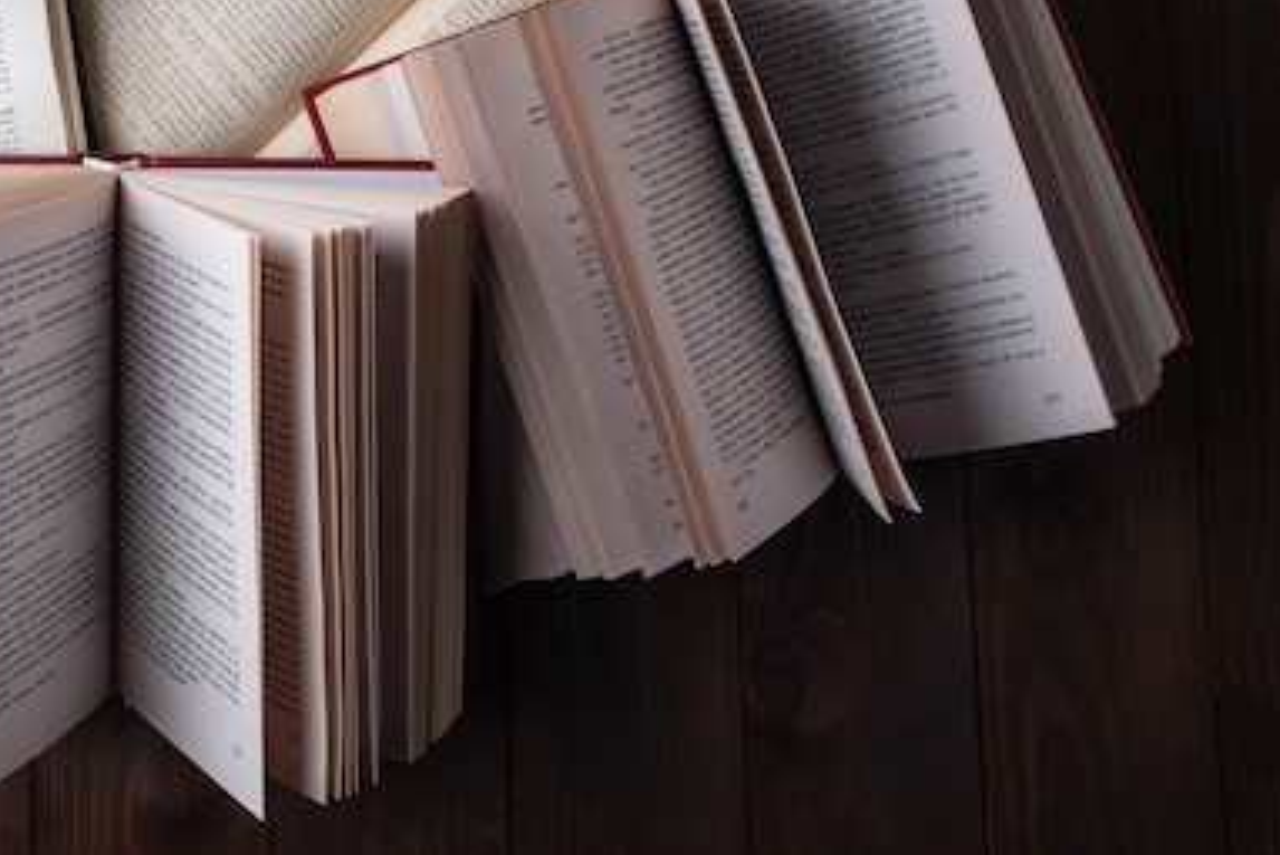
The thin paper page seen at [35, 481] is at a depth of 92 cm.
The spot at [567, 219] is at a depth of 93 cm.
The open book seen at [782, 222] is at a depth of 93 cm.
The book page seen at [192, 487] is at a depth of 92 cm.
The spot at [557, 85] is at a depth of 92 cm.
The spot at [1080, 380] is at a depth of 94 cm.
